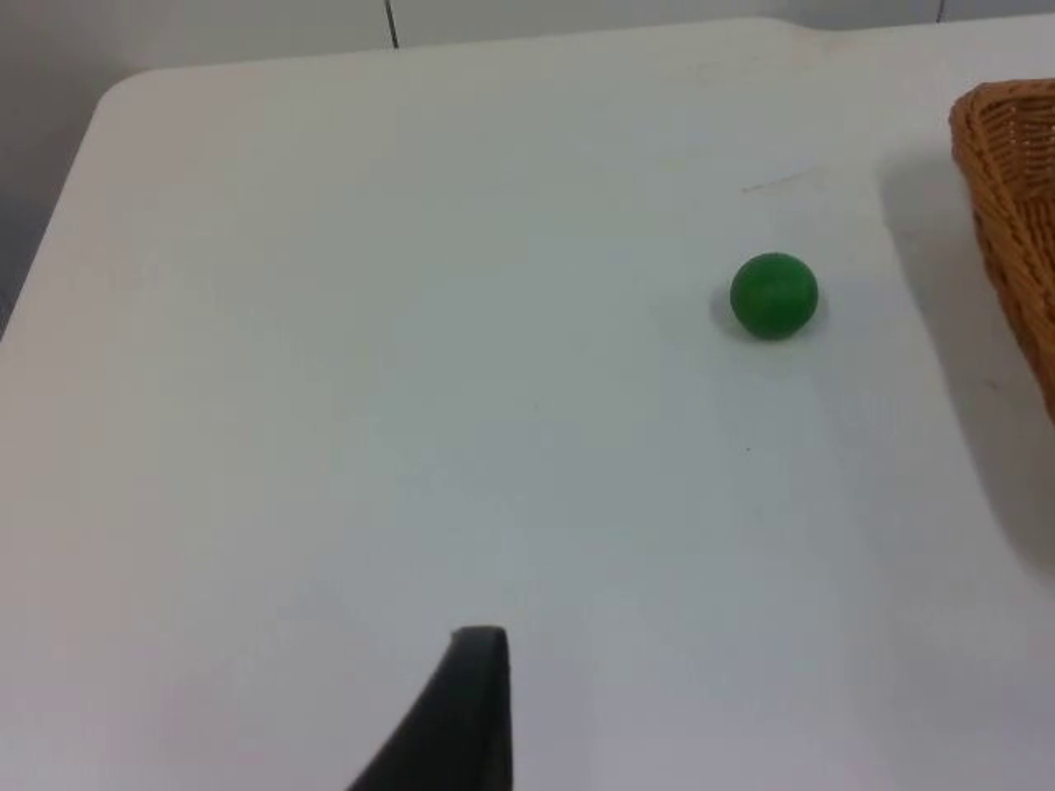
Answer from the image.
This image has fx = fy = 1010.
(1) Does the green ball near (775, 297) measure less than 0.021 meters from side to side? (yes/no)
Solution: No.
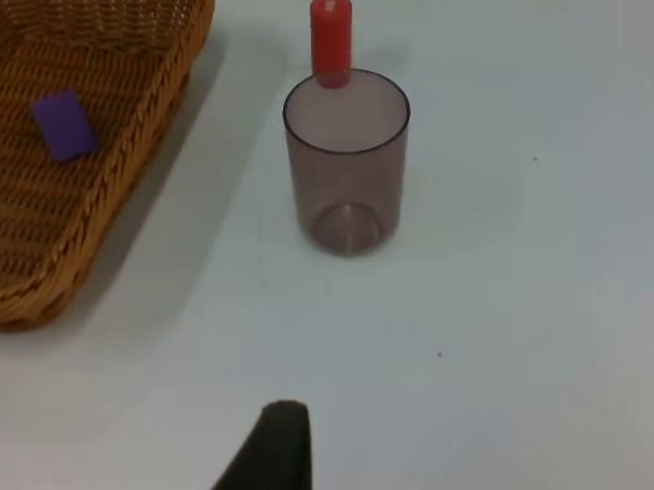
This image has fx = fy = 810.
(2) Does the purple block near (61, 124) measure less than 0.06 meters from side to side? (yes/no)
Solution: Yes.
